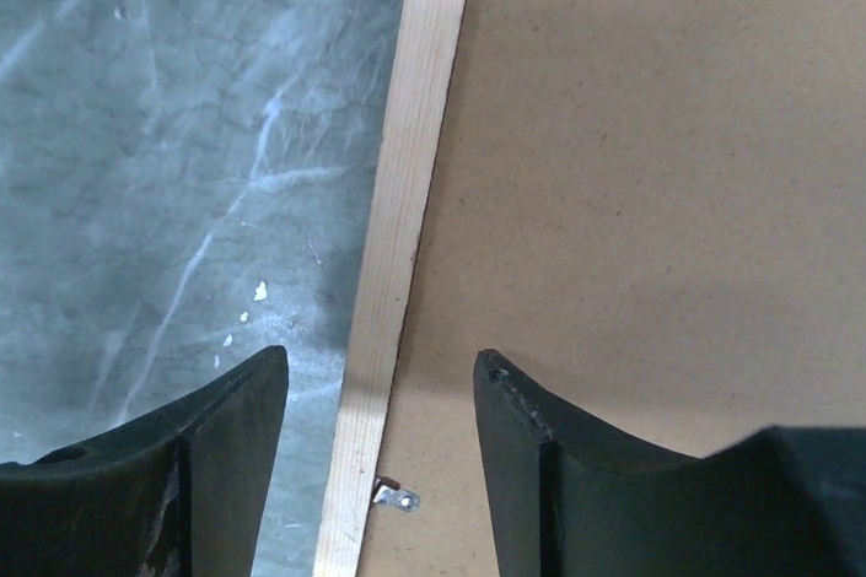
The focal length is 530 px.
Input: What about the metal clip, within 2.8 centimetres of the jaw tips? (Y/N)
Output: N
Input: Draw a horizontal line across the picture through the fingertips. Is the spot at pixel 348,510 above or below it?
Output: Below
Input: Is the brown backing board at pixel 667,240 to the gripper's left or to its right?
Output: Right
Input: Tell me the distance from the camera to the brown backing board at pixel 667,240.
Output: Approximately 15.3 centimetres
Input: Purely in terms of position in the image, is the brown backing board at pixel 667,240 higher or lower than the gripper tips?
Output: Higher
